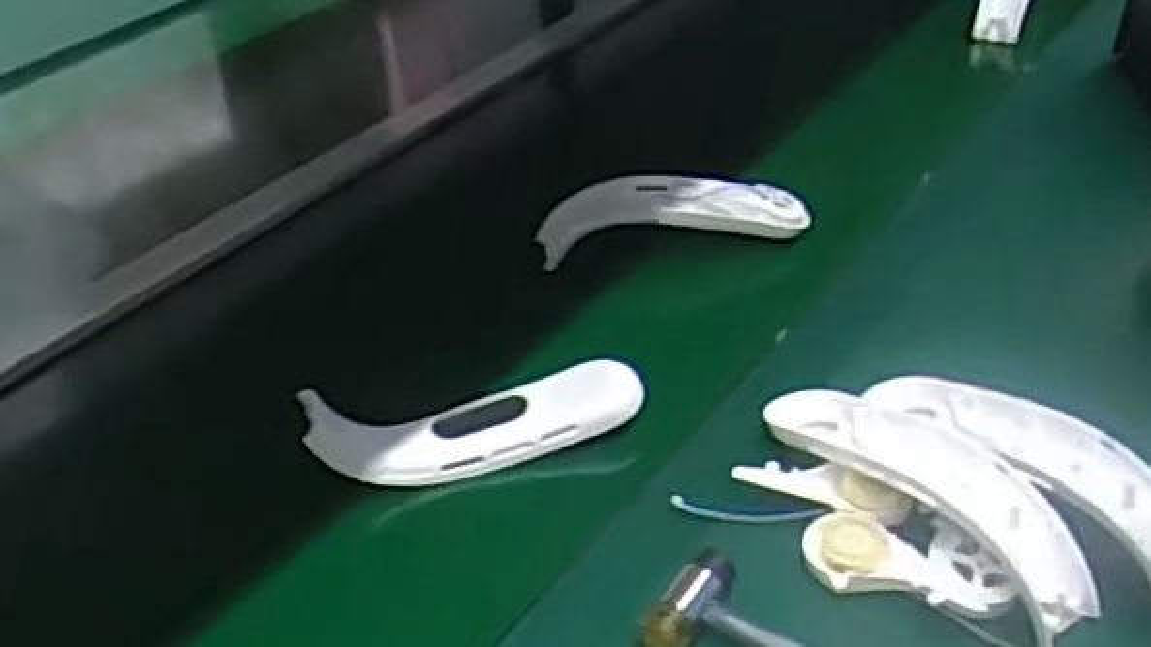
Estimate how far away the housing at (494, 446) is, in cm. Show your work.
Edge pixels: (302, 444), (640, 411)
Real span ≈ 19.7 cm
Span in the image = √((640 - 302)² + (444 - 411)²) = 340 px
Focal length ≈ 1130 px
Depth = focal length × real span / span in the image = 1130 × 19.7 / 340 = 65.5 cm
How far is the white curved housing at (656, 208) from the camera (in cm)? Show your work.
Edge pixels: (535, 239), (804, 203)
Real span ≈ 19.9 cm
Span in the image = √((804 - 535)² + (239 - 203)²) = 271 px
Depth = focal length × real span / span in the image = 1130 × 19.9 / 271 = 83.0 cm
